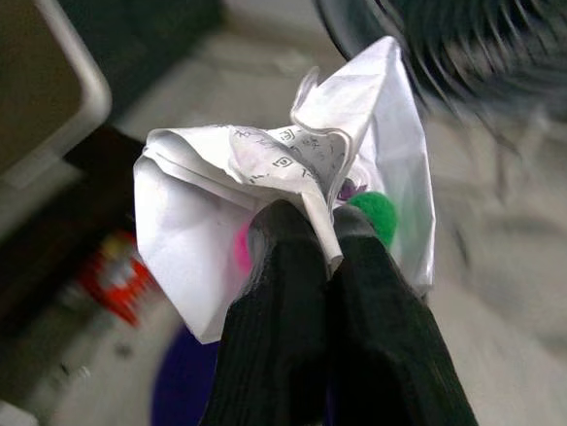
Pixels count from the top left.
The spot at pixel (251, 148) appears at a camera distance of 106 millimeters.
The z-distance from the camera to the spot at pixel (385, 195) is 136 millimeters.
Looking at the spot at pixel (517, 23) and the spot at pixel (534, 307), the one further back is the spot at pixel (534, 307).
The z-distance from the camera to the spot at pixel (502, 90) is 290 millimeters.
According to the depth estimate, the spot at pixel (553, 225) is 928 millimeters from the camera.
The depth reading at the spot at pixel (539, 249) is 895 millimeters.
